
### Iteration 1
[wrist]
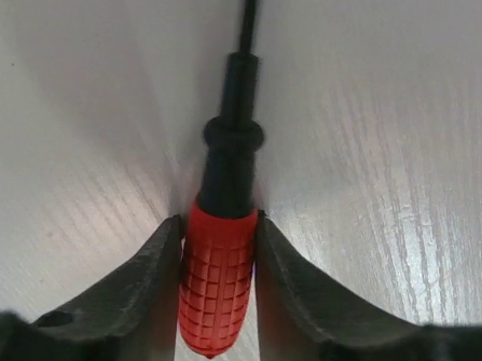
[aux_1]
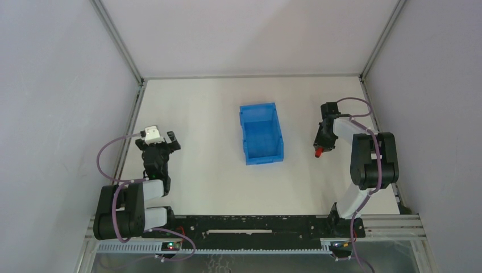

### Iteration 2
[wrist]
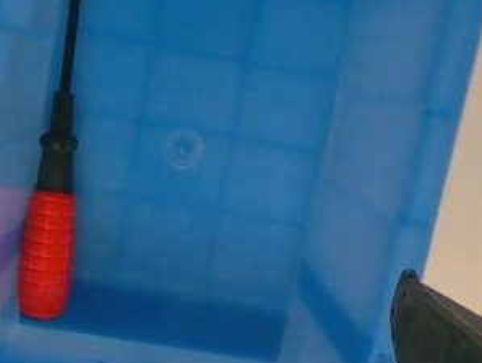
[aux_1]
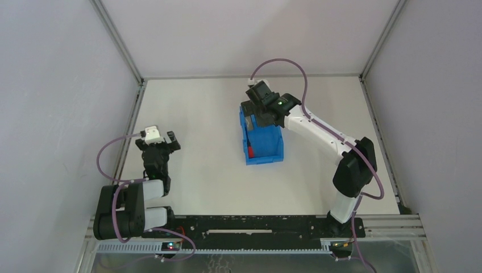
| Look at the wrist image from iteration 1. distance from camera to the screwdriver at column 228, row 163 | 0.128 m |
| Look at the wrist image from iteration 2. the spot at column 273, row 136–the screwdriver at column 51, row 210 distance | 0.104 m |
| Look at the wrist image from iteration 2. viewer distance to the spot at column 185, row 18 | 0.310 m |
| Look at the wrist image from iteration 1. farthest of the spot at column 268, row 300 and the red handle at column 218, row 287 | The red handle at column 218, row 287 |
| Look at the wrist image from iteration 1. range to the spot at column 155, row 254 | 0.107 m |
